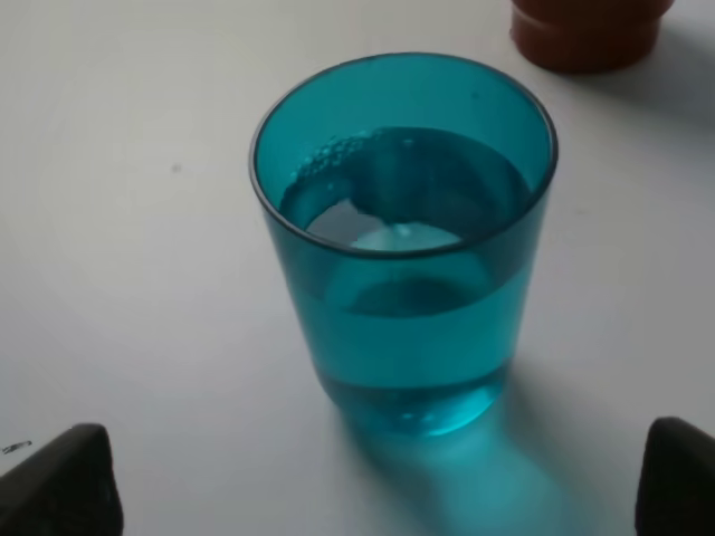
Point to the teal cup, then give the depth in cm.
(402, 240), 20.8 centimeters
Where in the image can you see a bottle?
No bottle visible
